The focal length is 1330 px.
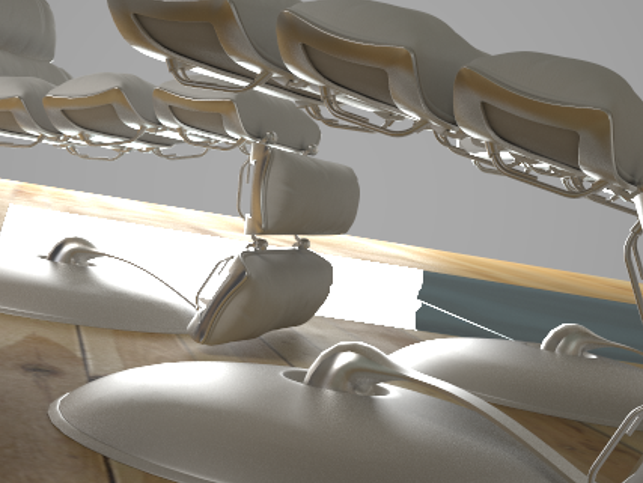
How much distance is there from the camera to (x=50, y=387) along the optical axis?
141 cm

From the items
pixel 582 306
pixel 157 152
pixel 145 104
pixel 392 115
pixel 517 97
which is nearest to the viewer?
pixel 517 97

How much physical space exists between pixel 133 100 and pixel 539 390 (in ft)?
2.32

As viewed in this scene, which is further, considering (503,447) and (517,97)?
(503,447)

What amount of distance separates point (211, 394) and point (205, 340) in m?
0.63

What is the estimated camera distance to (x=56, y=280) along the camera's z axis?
6.63ft

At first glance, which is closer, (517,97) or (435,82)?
(517,97)

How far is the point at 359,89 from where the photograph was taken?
3.72ft

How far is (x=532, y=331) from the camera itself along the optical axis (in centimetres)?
320

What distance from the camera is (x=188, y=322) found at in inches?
81.9

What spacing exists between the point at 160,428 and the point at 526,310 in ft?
9.38

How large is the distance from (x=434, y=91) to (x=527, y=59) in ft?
0.33

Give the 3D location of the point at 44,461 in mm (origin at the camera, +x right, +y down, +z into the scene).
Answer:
(-224, 176, 1089)

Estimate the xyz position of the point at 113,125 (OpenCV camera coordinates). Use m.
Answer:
(-0.31, -0.17, 1.99)

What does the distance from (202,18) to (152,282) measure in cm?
114

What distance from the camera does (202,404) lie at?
1.20 metres

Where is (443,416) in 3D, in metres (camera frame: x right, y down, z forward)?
(0.12, 0.17, 1.29)

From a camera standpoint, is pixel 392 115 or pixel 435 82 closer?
pixel 435 82

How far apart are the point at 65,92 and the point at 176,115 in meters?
0.16

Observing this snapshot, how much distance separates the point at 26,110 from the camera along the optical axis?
1921 mm

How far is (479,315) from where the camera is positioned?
344 cm

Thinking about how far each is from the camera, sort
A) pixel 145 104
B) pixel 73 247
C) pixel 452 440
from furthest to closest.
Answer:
pixel 73 247 > pixel 145 104 > pixel 452 440

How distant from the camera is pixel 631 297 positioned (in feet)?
20.0
